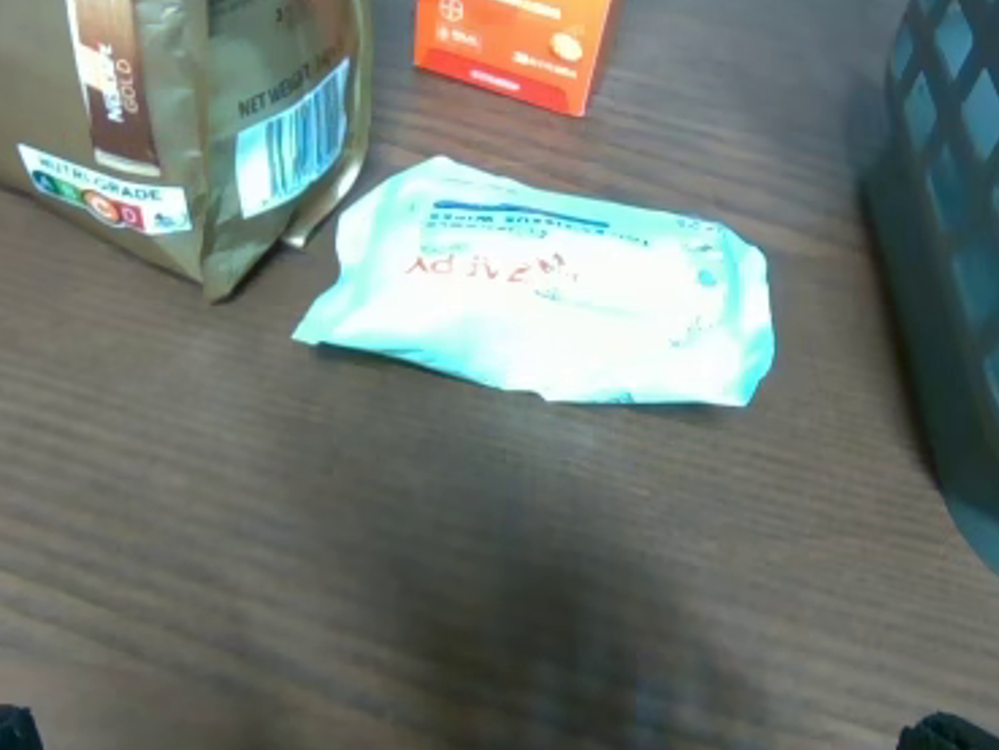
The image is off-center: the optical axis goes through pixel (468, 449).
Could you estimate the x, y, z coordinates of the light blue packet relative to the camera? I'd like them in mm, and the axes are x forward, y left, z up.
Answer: 234, -28, 40
